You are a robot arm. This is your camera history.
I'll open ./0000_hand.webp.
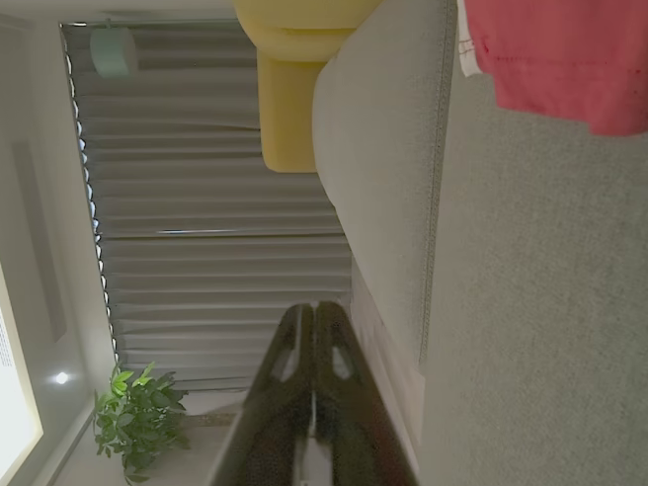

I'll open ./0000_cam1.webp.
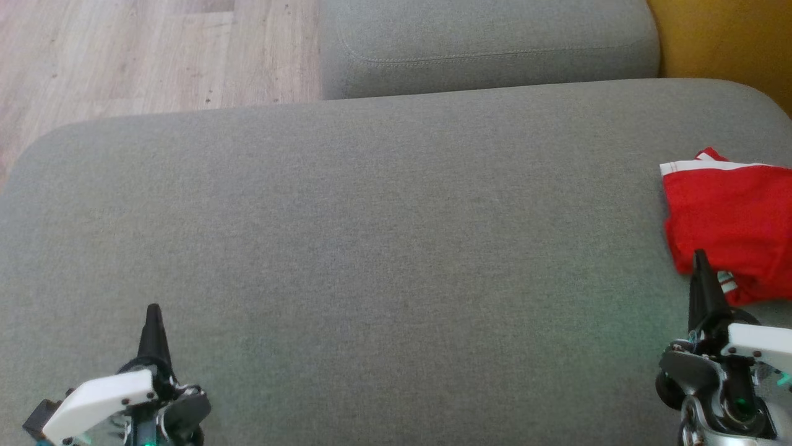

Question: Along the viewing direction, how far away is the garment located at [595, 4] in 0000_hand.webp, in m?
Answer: 0.13

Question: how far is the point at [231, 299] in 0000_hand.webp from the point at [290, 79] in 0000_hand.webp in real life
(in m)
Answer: 2.02

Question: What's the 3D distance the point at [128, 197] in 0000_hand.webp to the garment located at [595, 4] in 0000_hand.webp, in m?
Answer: 4.01

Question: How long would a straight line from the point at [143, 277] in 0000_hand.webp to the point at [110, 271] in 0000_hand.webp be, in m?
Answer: 0.28

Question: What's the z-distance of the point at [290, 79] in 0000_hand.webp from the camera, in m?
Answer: 2.73

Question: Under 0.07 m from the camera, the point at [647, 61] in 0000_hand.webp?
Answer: Nope.

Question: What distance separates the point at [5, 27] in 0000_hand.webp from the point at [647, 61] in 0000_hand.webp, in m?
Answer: 3.94

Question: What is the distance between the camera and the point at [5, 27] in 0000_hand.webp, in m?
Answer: 3.15

